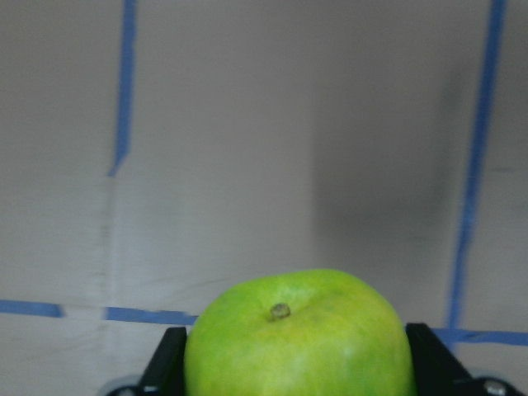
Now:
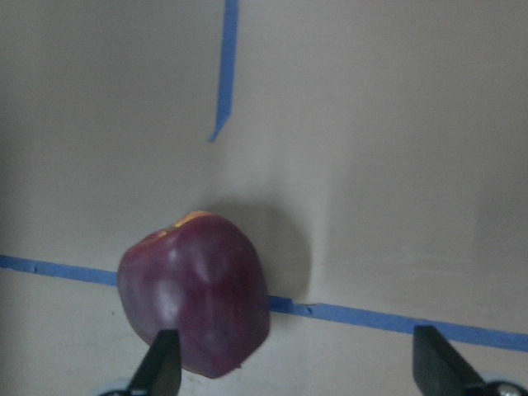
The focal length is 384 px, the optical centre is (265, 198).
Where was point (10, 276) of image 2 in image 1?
out of view
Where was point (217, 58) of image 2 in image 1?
[109, 100]
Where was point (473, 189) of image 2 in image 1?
[332, 215]
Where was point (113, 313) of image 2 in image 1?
[22, 340]
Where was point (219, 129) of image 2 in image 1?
[115, 167]
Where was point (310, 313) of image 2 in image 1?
hidden
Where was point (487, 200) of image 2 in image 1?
[342, 224]
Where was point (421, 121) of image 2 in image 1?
[291, 161]
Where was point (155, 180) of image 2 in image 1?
[55, 214]
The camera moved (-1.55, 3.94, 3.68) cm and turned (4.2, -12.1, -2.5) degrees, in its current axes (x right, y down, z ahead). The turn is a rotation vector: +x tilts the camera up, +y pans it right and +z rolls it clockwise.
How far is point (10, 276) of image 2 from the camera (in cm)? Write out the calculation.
In image 1: out of view, so can't triangulate
Depth ≈ 28.8 cm
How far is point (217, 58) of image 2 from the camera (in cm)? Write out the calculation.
In image 1: (109, 100)
Lens distortion: small
Without the rotation = (109, 100) rotated by (-4.2, 12.1, 2.5) degrees = (202, 130)
Disparity in y = 130 - 58 = 72 px
Pixels from centre = 130 - 198 = -68 px
Depth = (focal length · move down - pixels from centre · move ahead) / disparity = (384 · 3.94 - (-68) · 3.68) / 72 = (1512.96 - (-250.24)) / 72 = 1763.2 / 72 = 24.5 cm
